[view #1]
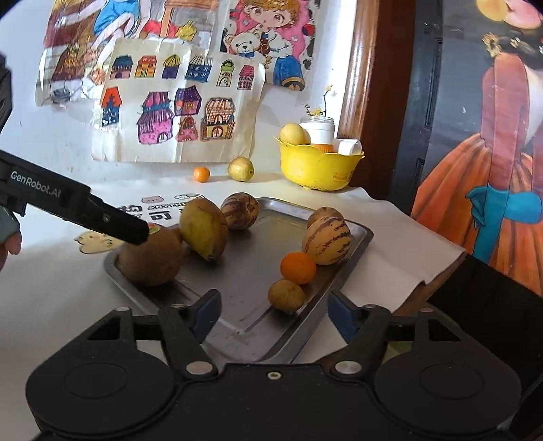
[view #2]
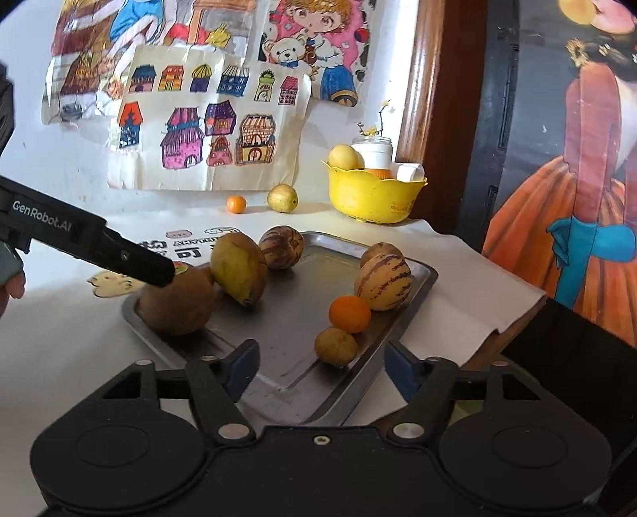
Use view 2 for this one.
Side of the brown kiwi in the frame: left.
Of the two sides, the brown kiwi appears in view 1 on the left.
